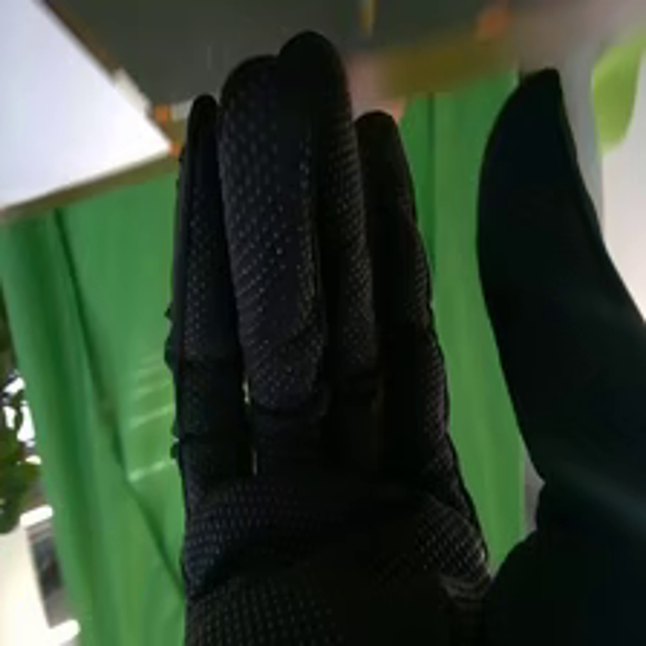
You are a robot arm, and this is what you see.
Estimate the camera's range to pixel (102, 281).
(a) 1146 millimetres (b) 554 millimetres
(a)
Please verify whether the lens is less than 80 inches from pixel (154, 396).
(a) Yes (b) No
(a)
